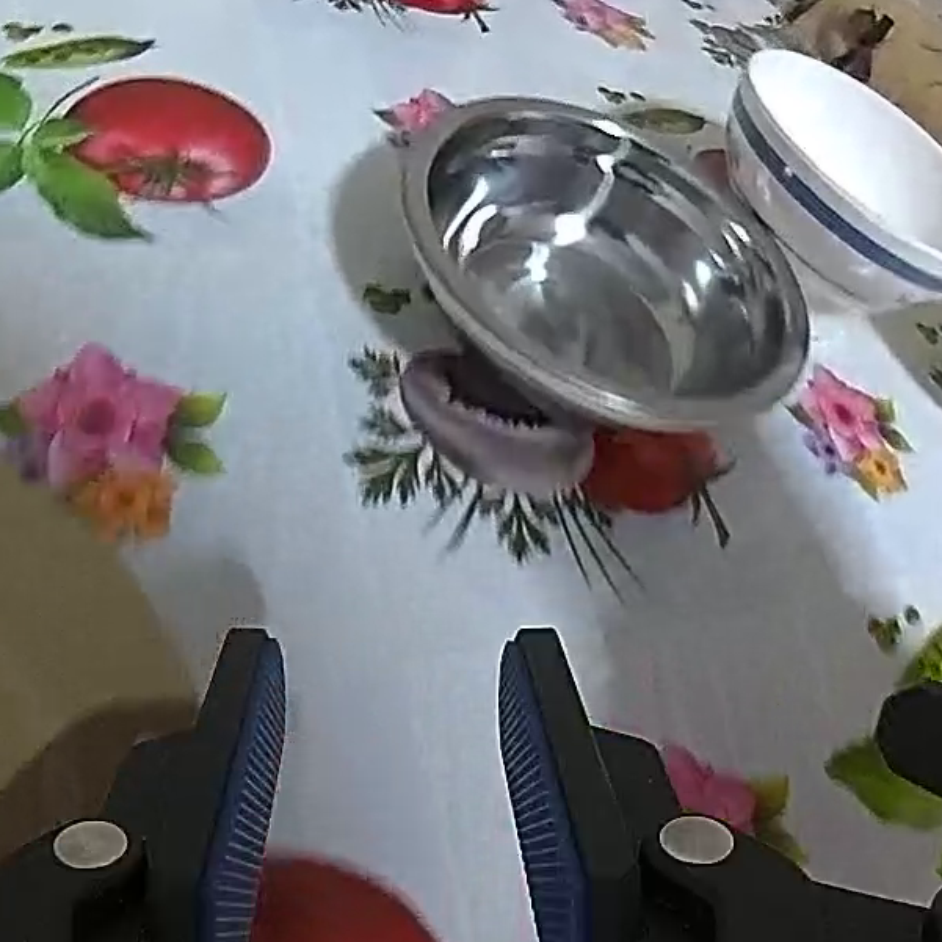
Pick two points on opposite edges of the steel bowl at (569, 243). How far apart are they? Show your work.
Physical size: about 12.5 cm
Opposite edges: (417, 135), (774, 403)
Size in the image = sqrt((774 - 417)^2 + (403 - 135)^2) = 446 px
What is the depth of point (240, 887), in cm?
8.3
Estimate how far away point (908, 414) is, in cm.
32.7
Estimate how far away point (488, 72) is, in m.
0.378
